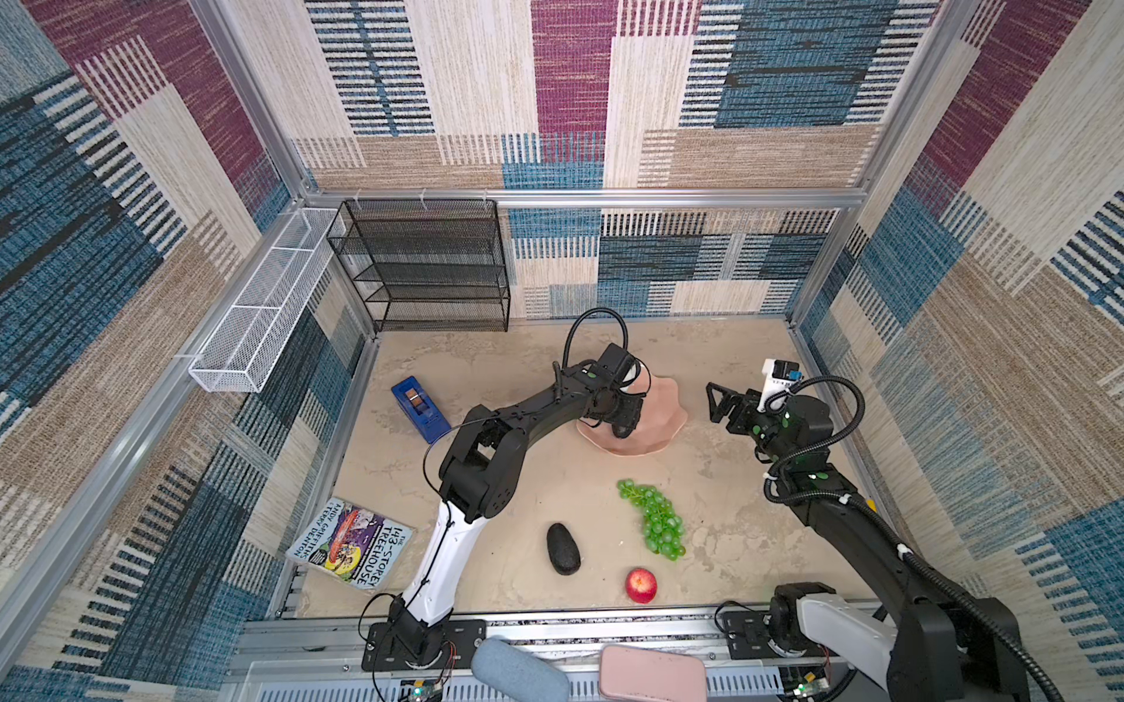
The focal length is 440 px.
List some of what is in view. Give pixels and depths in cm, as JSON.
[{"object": "red apple", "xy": [641, 584], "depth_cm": 76.5}, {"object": "dark avocado", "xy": [564, 553], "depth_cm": 79.7}, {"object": "green grape bunch", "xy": [664, 531], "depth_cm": 83.3}, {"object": "blue tape dispenser", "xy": [410, 395], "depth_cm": 99.3}]
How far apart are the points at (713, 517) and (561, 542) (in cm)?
31.4
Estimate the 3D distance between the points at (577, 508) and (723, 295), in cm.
71.0
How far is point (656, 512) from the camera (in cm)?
86.4
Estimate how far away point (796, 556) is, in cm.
84.3
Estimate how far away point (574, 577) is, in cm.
81.9
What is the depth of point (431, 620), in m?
0.636
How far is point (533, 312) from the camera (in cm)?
125.0
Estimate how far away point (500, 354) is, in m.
1.167
